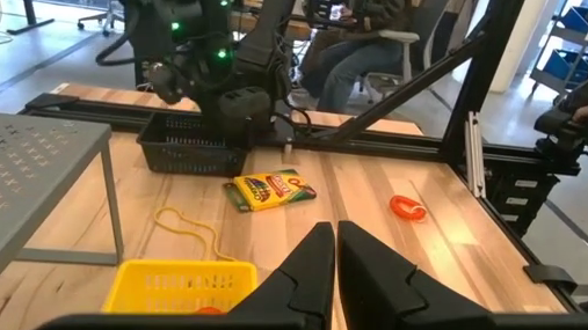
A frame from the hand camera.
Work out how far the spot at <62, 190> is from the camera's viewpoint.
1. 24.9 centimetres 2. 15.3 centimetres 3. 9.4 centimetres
1
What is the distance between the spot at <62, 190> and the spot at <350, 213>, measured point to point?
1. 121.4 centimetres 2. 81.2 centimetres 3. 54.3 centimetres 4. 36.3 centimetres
4
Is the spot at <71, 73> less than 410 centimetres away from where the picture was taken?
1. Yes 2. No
1
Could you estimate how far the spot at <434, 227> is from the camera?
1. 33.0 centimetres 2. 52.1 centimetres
2
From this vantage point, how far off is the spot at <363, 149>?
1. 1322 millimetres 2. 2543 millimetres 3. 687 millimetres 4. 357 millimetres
3
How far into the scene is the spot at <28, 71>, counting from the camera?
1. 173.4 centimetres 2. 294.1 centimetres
2
